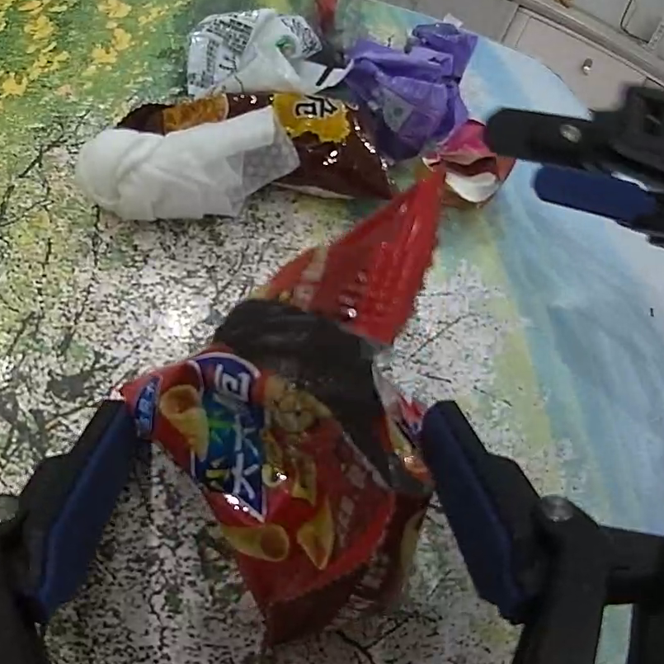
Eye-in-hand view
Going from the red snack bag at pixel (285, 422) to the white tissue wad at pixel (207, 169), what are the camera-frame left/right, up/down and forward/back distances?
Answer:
2.4 centimetres left, 6.2 centimetres up and 6.1 centimetres forward.
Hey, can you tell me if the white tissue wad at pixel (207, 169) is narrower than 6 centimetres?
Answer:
Yes.
